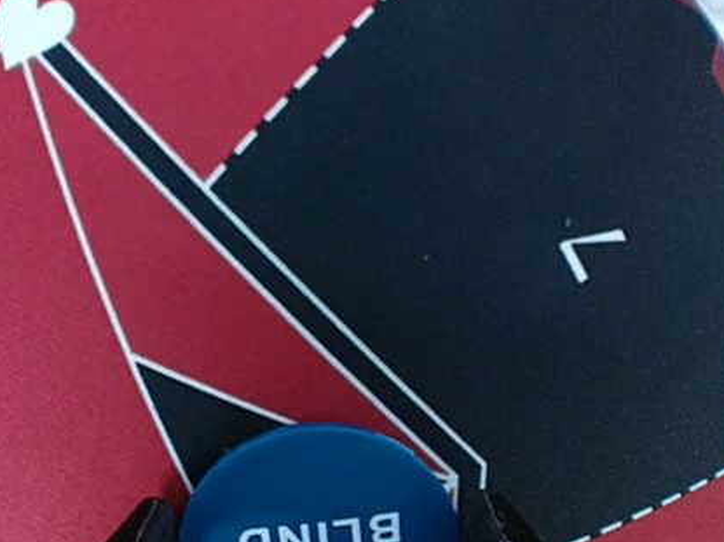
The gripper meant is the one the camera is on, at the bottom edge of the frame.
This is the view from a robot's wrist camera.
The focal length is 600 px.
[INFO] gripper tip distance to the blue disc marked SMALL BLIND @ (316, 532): 0.003m
